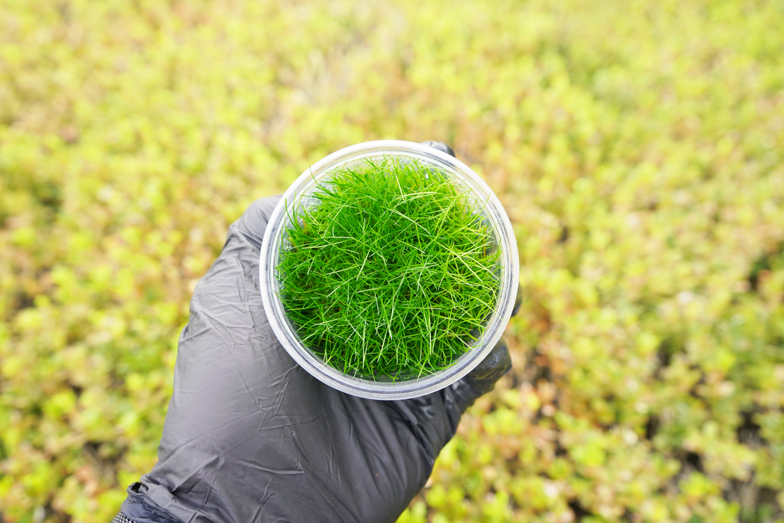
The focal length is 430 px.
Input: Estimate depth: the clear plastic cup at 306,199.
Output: 5.3 in
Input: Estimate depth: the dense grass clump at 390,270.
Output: 4.8 in
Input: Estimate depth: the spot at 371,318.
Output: 4.7 in
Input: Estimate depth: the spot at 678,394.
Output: 7.2 in
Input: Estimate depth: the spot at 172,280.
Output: 7.7 in
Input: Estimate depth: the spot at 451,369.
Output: 4.8 in
